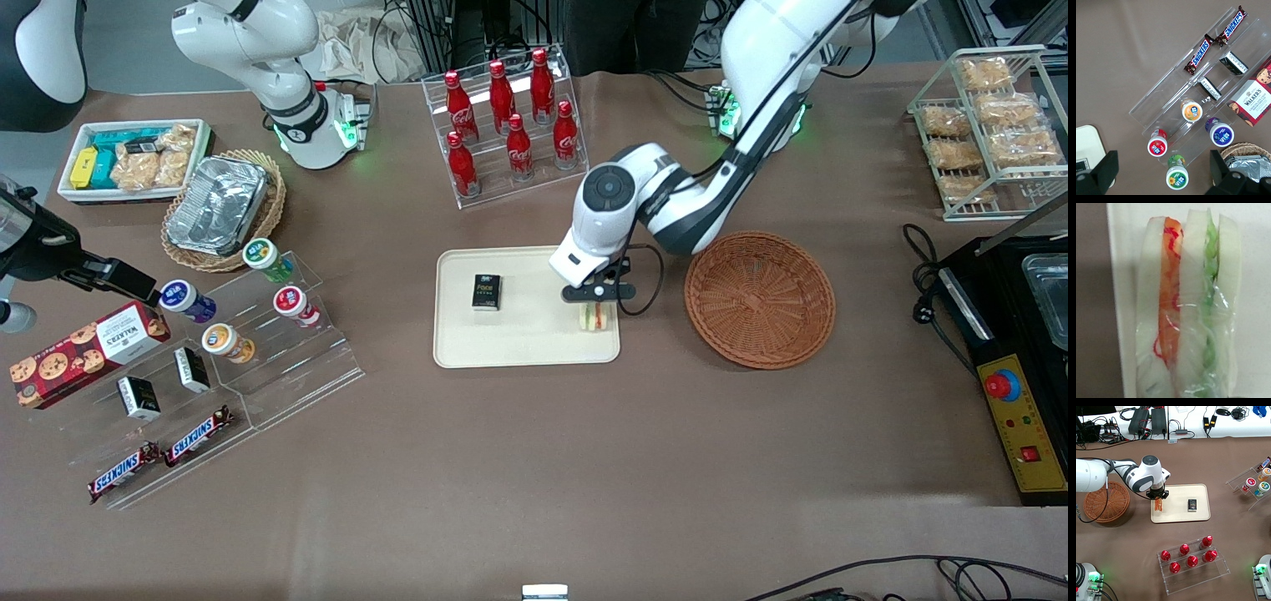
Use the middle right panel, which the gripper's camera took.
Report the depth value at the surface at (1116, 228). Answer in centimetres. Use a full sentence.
The distance from the camera to the surface at (1116, 228) is 22.1cm.
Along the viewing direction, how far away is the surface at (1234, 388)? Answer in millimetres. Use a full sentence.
In this image, the depth of the surface at (1234, 388) is roughly 243mm.
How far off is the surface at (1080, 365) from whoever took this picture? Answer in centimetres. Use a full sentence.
The distance between the lens and the surface at (1080, 365) is 25.7cm.
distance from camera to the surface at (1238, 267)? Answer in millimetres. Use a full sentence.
From the viewpoint of this photo, the surface at (1238, 267) is 133mm away.
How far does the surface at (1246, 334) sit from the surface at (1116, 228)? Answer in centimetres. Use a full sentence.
A straight line from the surface at (1116, 228) to the surface at (1246, 334) would be 12.0cm long.
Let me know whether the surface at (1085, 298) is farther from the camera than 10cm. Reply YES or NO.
YES
